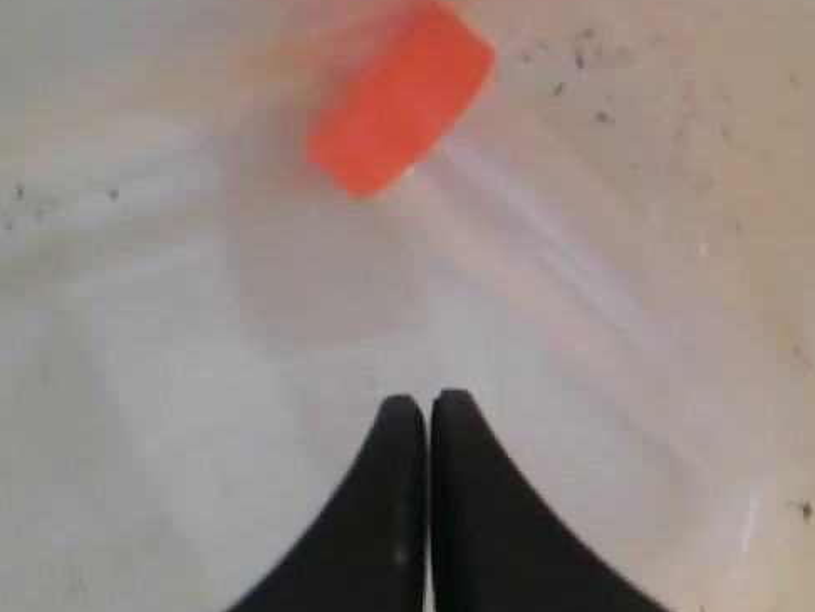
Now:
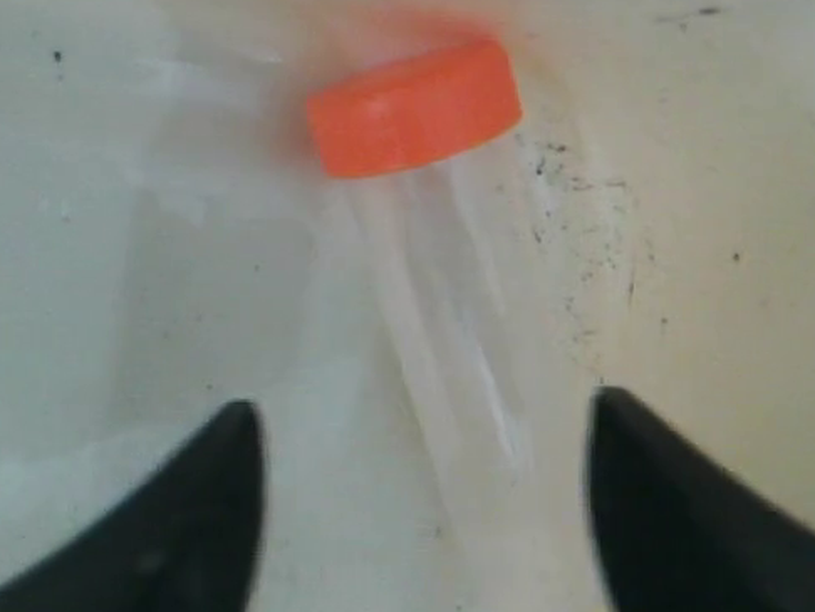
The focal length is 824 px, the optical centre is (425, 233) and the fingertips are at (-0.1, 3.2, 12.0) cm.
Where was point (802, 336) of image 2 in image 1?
out of view
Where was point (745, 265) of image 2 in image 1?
[806, 87]
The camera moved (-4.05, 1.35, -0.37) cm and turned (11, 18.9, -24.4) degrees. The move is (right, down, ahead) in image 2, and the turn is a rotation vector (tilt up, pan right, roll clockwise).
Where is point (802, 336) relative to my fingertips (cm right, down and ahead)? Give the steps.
Match in image 1: out of view, so can't triangulate
Depth ≈ 13.1 cm
Right of the camera = (x - centre x) · depth / focal length = (802 - 425) · 13.1 / 824 = 6.0 cm
Down from the camera = (y - centre y) · depth / focal length = (336 - 233) · 13.1 / 824 = 1.6 cm
From the fingertips = (right, down, depth) - fingertips = (6.0, 1.6, 13.1) - (-0.1, 3.2, 12.0) = (6.1, -1.6, 1.1) cm
Would closing now pinch that exact spot? no
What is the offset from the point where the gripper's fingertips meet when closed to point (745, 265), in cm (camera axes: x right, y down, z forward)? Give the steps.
Match in image 1: (806, 87)
Lens distortion: small
Corrected for the turn = (806, 87) rotated by (-11, -18.9, 24.4) degrees = (508, 350)
Disparity in x = 508 - 745 = -237 px
Pixels from centre = 508 - 425 = 83 px
Depth = (focal length · move right - pixels from centre · move ahead) / disparity = (824 · (-4.05) - 83 · (-0.37)) / (-237) = (-3337.2 - (-30.71)) / (-237) = -3306.49 / (-237) = 14.0 cm
Right of the camera = (x - centre x) · depth / focal length = (745 - 425) · 14.0 / 824 = 5.4 cm
Down from the camera = (y - centre y) · depth / focal length = (265 - 233) · 14.0 / 824 = 0.5 cm
From the fingertips = (right, down, depth) - fingertips = (5.4, 0.5, 14.0) - (-0.1, 3.2, 12.0) = (5.5, -2.7, 2.0) cm
Would closing now pinch that exact spot? no
